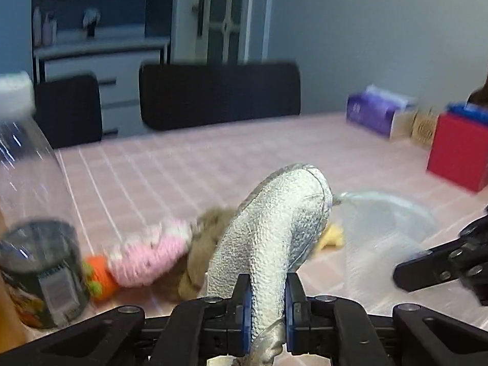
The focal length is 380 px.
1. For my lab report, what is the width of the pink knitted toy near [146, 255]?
4.0 centimetres
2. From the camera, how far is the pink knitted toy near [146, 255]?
30.3 centimetres
